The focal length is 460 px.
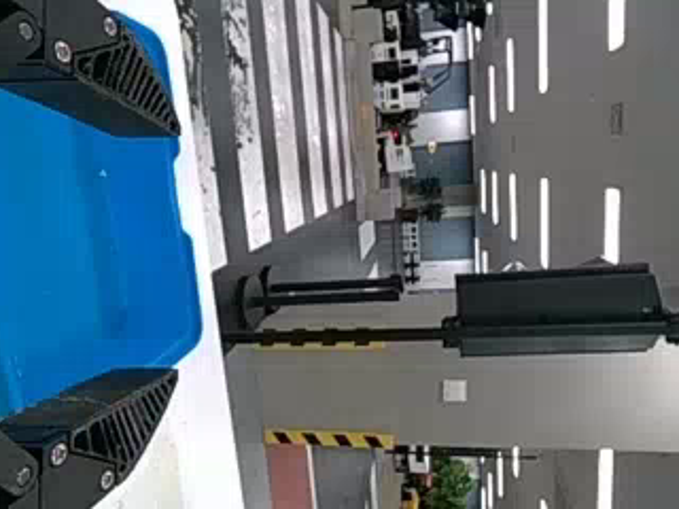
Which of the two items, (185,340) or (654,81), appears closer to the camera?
(185,340)

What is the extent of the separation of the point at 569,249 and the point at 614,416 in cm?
319.3

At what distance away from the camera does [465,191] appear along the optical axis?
934.8 centimetres

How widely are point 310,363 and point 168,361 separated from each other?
231.5cm

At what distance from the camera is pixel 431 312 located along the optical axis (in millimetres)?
2812

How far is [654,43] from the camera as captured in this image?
326.4 centimetres

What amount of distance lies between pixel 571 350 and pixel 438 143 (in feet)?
26.75

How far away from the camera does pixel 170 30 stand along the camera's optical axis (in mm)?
615

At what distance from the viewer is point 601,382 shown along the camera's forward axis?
238.1 centimetres

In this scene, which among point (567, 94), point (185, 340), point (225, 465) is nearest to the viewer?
point (185, 340)

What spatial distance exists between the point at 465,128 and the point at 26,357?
9721mm

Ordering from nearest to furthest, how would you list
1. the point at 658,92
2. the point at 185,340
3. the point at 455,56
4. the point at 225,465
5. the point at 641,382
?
the point at 185,340, the point at 225,465, the point at 641,382, the point at 658,92, the point at 455,56

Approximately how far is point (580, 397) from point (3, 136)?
2.71 metres

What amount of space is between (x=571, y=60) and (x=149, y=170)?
5665 millimetres

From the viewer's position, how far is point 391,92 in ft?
28.58

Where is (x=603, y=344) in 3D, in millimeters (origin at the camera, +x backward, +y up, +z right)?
(-1738, -345, 1006)

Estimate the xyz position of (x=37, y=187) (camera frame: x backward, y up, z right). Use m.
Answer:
(-0.391, 0.057, -0.259)

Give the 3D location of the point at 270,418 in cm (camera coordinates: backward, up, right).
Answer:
(-281.5, -101.1, -42.3)

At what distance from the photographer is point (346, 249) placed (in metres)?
5.94

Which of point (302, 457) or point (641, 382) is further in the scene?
point (302, 457)

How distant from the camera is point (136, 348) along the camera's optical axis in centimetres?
44.7

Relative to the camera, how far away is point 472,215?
927.2 centimetres

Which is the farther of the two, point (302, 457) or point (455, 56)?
point (455, 56)
